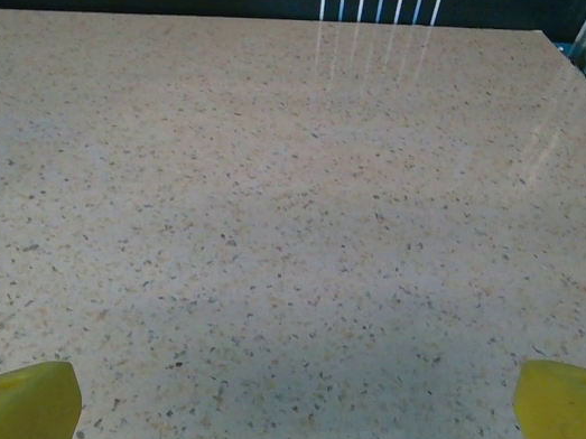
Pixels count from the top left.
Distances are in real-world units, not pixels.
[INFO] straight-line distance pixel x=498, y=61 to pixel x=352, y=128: 18.0 cm
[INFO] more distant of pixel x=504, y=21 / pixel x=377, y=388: pixel x=504, y=21
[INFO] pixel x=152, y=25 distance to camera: 39.8 cm
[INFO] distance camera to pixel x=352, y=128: 30.7 cm
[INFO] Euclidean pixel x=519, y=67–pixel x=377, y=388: 33.0 cm
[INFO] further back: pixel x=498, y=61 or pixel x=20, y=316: pixel x=498, y=61
